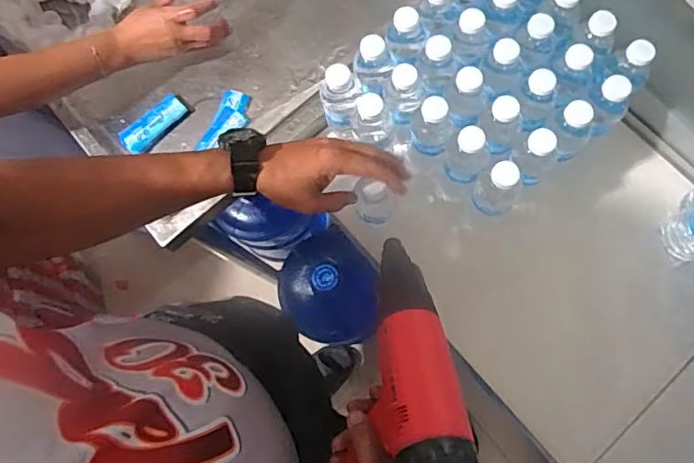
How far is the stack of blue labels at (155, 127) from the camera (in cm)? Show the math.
Endpoints: (124, 150), (184, 101)
Real size ≈ 11.7 cm
Size in the image = √((184 - 124)² + (150 - 101)²) = 77 px
Focal length ≈ 530 px
Depth = focal length × real size / size in the image = 530 × 11.7 / 77 = 80.5 cm
